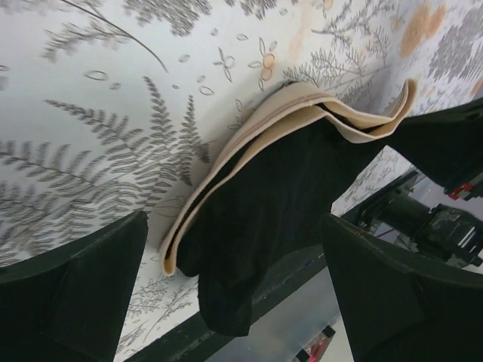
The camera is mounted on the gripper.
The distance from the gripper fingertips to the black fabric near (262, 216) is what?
My estimate: 39 mm.
